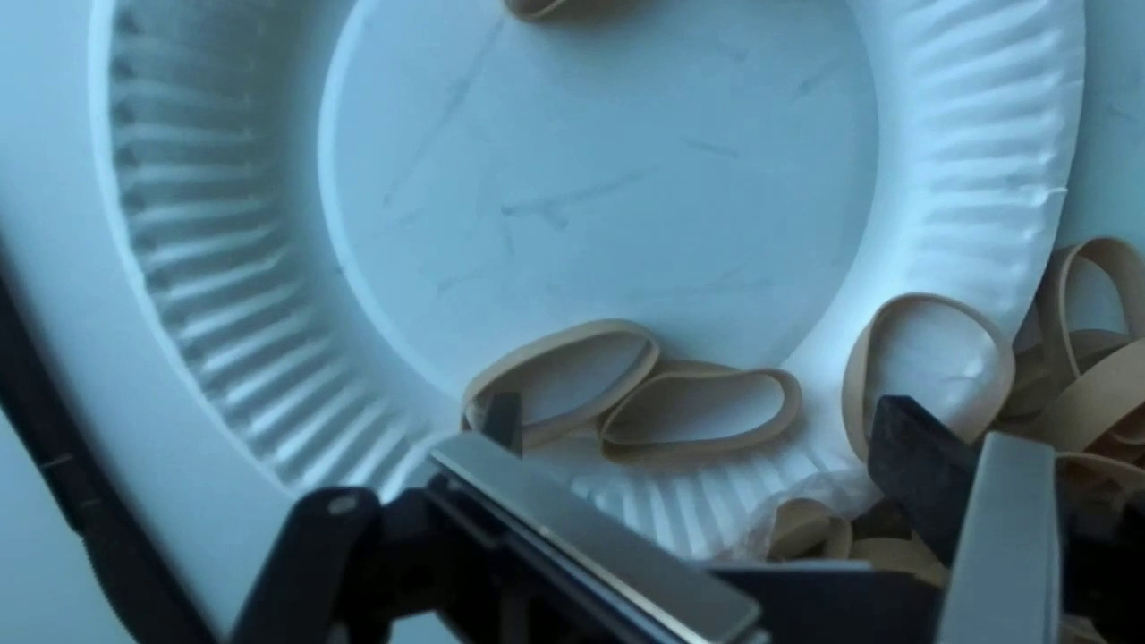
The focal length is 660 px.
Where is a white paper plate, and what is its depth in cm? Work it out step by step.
Pixel: (427, 180)
Edge pixels: (139, 278), (1037, 278)
Size in the image = 1037 - 139 = 898 px
True size ≈ 21.9 cm
Depth = focal length * true size / size in the image = 660 * 21.9 / 898 = 16.1 cm
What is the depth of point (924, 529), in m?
0.14
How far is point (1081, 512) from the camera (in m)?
0.11
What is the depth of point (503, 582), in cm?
9.6
